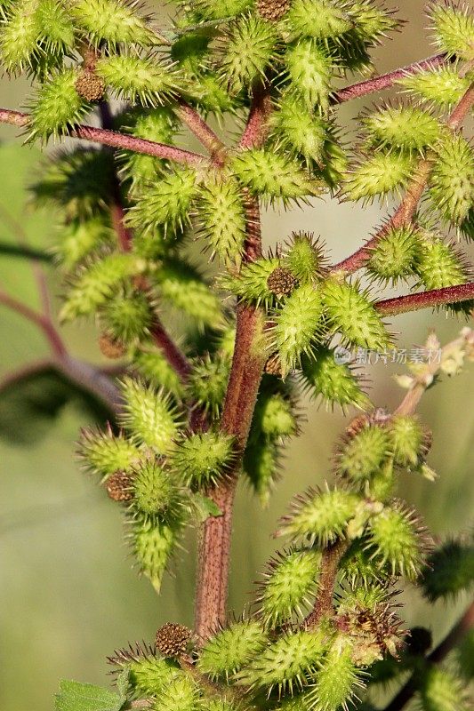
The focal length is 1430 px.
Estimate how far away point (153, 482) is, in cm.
36.2
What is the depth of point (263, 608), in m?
0.35
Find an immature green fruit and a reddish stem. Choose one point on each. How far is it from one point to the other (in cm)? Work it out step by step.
Immature green fruit: pixel (297, 325), depth ≈ 33.7 cm
Reddish stem: pixel (234, 427), depth ≈ 36.9 cm
Difference in the image plane ≈ 3.0 cm
Depth difference = 36.9 - 33.7 = 3.2 cm
Total distance = √(difference in the image plane² + depth difference²) = √(3.0² + 3.2²) = 4.4 cm
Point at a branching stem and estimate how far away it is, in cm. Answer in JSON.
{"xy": [410, 194], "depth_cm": 34.9}
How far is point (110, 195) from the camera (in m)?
0.45
